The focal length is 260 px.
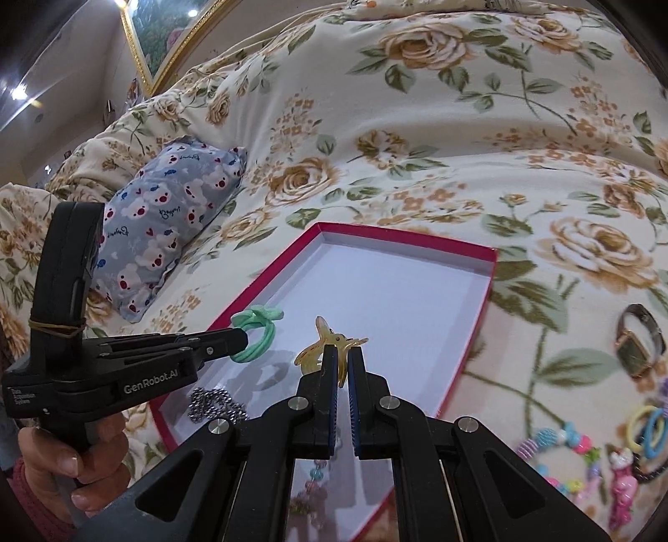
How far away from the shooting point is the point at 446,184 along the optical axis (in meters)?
0.35

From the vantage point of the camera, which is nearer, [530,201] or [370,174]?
[530,201]

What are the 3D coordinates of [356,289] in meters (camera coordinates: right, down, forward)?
(0.017, 0.003, 0.251)

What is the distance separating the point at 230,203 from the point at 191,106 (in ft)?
1.49

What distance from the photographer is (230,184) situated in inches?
25.10

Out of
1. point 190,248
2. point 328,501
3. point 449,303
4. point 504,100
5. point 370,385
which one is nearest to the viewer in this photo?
point 370,385

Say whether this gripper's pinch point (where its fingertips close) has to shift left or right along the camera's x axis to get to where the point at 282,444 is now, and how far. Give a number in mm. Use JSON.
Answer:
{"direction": "left", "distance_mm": 16}

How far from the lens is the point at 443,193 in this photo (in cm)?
33.5

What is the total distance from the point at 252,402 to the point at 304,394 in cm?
13.1

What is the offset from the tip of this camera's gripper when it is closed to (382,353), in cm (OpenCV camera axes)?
(3.2, 1.6, 6.2)

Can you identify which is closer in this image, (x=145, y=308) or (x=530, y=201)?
(x=530, y=201)

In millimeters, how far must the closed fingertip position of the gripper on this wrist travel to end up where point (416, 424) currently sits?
66

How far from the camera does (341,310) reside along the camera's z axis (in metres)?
0.24

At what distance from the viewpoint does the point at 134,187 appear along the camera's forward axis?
0.47 metres

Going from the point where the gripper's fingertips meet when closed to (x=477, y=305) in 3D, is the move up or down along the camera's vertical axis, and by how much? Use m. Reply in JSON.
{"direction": "up", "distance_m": 0.020}

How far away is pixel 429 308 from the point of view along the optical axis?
0.679ft

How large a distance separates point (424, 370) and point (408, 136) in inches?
16.43

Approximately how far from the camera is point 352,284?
0.26m

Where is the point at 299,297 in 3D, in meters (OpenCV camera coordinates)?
(-0.042, 0.012, 0.269)

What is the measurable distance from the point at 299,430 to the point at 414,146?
0.49m

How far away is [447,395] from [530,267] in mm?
158

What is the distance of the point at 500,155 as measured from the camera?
0.34m

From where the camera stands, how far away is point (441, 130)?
37.3cm

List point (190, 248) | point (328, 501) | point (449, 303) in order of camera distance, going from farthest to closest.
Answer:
point (190, 248), point (449, 303), point (328, 501)

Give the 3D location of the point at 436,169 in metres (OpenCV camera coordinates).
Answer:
(0.167, -0.202, 0.388)

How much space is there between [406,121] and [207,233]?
0.54 m
